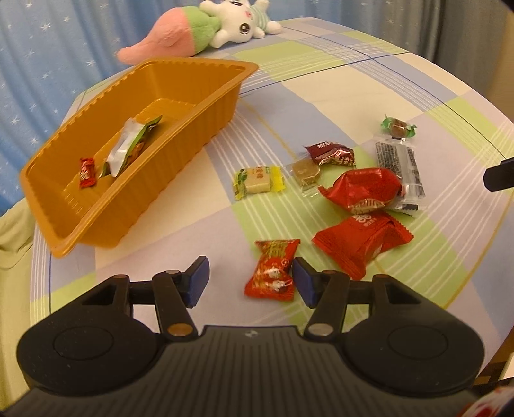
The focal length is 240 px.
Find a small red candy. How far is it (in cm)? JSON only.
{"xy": [272, 271], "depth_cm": 15.1}
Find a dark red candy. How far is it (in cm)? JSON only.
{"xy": [331, 154], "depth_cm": 21.0}
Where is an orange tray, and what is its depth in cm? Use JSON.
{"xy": [154, 193], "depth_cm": 21.8}
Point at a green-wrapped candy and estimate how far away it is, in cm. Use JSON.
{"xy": [398, 125], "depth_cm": 22.4}
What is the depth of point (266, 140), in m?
0.255
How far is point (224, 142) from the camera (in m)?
0.262
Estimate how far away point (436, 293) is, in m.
0.134
